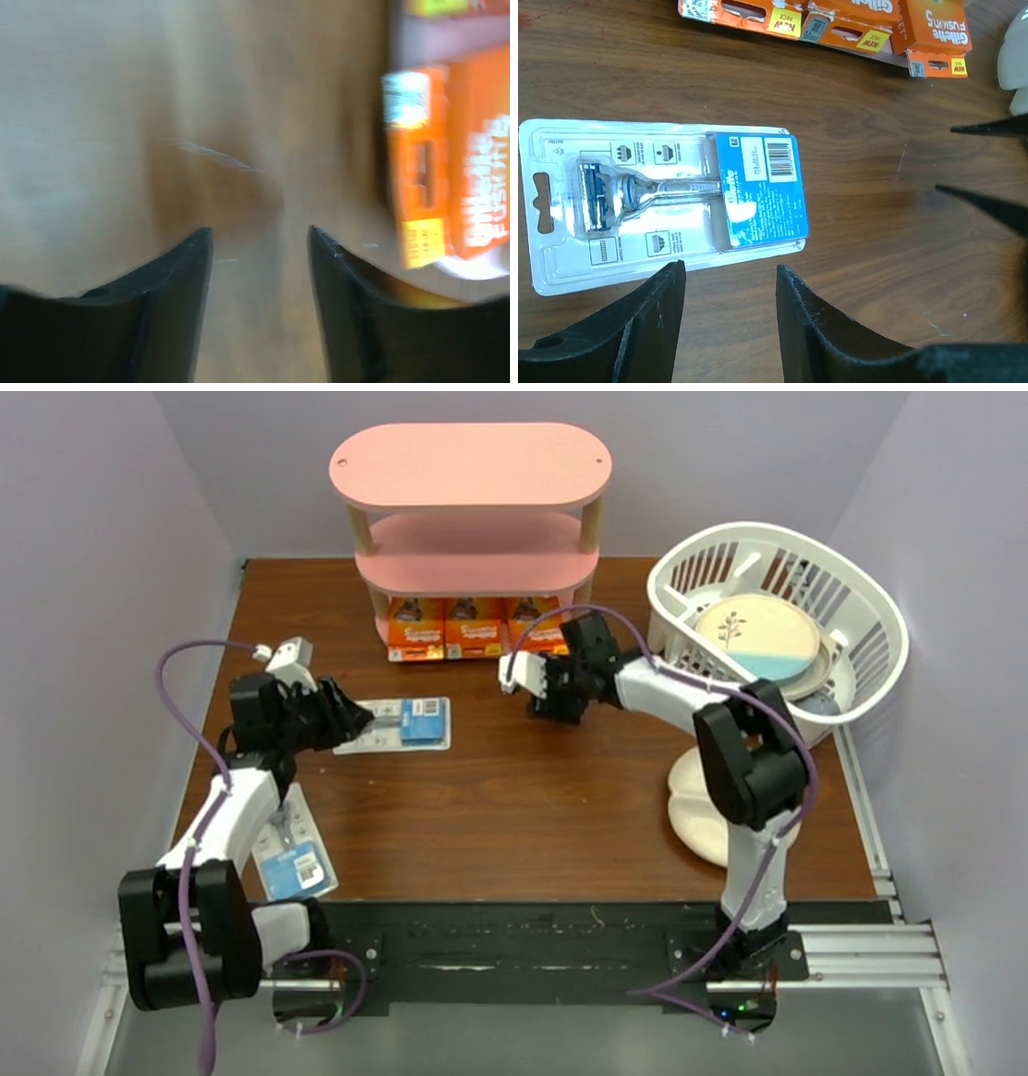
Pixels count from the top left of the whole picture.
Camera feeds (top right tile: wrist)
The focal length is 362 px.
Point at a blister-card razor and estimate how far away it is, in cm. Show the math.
Location: (665, 205)
Endpoints: (525, 210), (800, 161)
Size in pixels = √((800 − 525)² + (210 − 161)²) = 279 px
Actual size ≈ 18.9 cm
Distance from the camera = focal length × actual size ÷ size in pixels = 362 × 18.9 ÷ 279 = 24.5 cm
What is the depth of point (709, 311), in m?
0.256
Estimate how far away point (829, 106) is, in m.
0.338
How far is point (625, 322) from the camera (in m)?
0.086
